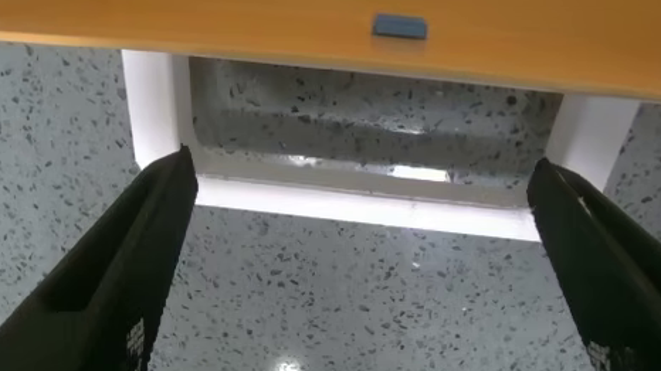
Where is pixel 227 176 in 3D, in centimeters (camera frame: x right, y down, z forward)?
(-3.4, -0.3, 15.1)

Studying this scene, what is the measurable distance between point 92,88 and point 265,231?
87mm

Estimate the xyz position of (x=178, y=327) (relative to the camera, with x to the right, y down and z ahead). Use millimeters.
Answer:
(-74, 69, 222)

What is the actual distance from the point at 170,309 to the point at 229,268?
4.0 centimetres

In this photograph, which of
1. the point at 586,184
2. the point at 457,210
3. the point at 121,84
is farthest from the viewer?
the point at 121,84

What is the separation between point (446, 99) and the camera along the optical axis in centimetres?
16.7

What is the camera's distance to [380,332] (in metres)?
0.215

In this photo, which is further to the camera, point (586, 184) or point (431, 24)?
point (431, 24)

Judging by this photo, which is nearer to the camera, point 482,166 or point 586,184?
point 586,184

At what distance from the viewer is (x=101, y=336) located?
3.01 inches

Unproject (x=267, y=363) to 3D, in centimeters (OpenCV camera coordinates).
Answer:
(-3.2, 8.9, 22.8)

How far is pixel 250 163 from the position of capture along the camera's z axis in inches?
6.31

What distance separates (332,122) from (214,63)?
0.048 meters

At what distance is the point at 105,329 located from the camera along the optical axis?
0.255ft

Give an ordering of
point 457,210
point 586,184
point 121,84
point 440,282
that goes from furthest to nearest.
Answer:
point 440,282 > point 121,84 > point 457,210 > point 586,184

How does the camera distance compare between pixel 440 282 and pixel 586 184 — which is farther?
pixel 440 282

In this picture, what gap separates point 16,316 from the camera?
76 mm

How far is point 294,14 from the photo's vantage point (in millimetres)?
153

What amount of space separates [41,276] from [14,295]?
0.021 m

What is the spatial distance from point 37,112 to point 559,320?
237 millimetres

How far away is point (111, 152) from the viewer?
184mm

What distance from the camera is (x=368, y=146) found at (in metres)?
0.176

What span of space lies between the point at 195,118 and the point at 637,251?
14.6 cm
